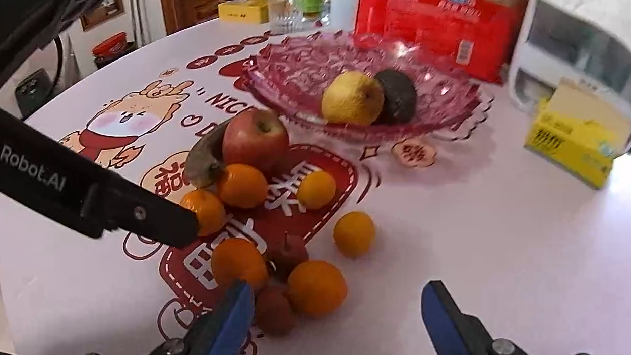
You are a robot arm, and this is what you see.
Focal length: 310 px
To reach the yellow tissue box at pixel column 248, row 10, the yellow pear would have to move horizontally in the image, toward the left.
From the camera's view, relative to the red apple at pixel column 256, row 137, the yellow pear is on the right.
Against the yellow tissue box at pixel column 248, row 10, in depth from the camera, the orange at pixel column 317, row 288 is closer.
the yellow pear is the destination; in depth from the camera, the orange at pixel column 317, row 288 goes farther
The way the orange at pixel column 317, row 288 must go, vertically in the frame, to land at the yellow tissue box at pixel column 248, row 10 is up.
Vertical direction in the photo, the orange at pixel column 317, row 288 to the red apple: up.
For the yellow tissue box at pixel column 248, row 10 versus the yellow pear in the camera frame, the vertical direction is up.
